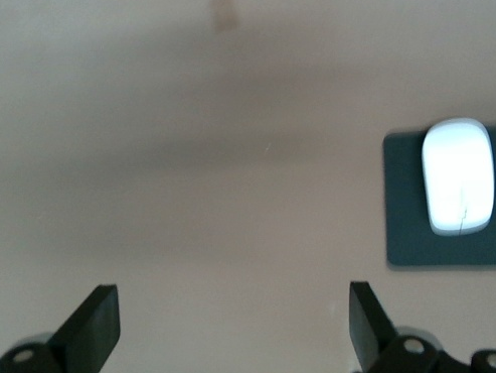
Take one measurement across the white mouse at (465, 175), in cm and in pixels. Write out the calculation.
Real span ≈ 6.1 cm
Edge pixels: (424, 179), (493, 173)
Apparent span = √((493 - 424)² + (179 - 173)²) = 69 px
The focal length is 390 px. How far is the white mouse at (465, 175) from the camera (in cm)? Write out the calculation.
Distance from the camera = focal length · real span / apparent span = 390 · 6.1 / 69 = 34.5 cm
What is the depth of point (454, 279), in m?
0.425
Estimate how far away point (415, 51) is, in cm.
34.4
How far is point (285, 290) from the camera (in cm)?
46.7
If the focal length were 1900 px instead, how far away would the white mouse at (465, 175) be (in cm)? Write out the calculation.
Distance from the camera = focal length · real span / apparent span = 1900 · 6.1 / 69 = 168.0 cm
